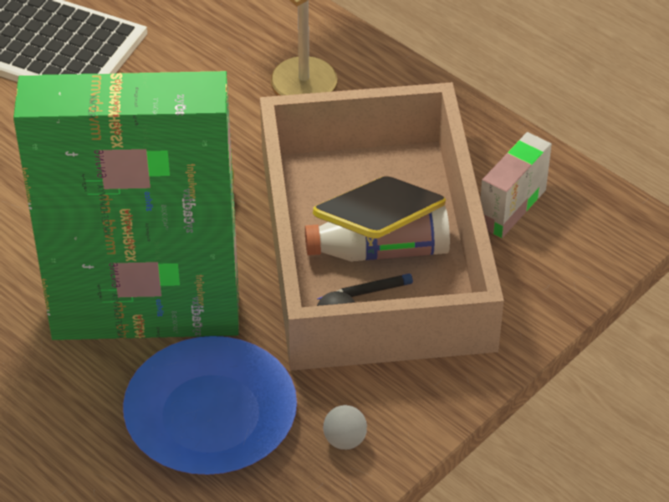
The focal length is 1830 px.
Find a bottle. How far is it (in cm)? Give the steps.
Position in the image: (392, 245)
Edge pixels: (305, 243), (448, 229)
Span in the image = √((448 − 305)² + (243 − 229)²) = 144 px
Physical span ≈ 14.1 cm
Depth = focal length × physical span ÷ span in the image = 1830 × 14.1 ÷ 144 = 179.2 cm
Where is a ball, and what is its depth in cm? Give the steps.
Position in the image: (344, 427)
Edge pixels: (324, 427), (366, 427)
Span in the image = 366 − 324 = 42 px
Physical span ≈ 3.8 cm
Depth = focal length × physical span ÷ span in the image = 1830 × 3.8 ÷ 42 = 165.6 cm
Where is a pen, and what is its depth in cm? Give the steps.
Position in the image: (377, 285)
Edge pixels: (346, 292), (411, 278)
Span in the image = √((411 − 346)² + (292 − 278)²) = 66 px
Physical span ≈ 6.7 cm
Depth = focal length × physical span ÷ span in the image = 1830 × 6.7 ÷ 66 = 185.8 cm
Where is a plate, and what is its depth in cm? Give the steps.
Position in the image: (210, 405)
Edge pixels: (124, 412), (295, 398)
Span in the image = √((295 − 124)² + (412 − 398)²) = 172 px
Physical span ≈ 15.7 cm
Depth = focal length × physical span ÷ span in the image = 1830 × 15.7 ÷ 172 = 167.0 cm
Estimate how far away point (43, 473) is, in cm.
165.7
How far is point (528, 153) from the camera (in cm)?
183.8
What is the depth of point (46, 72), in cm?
199.4
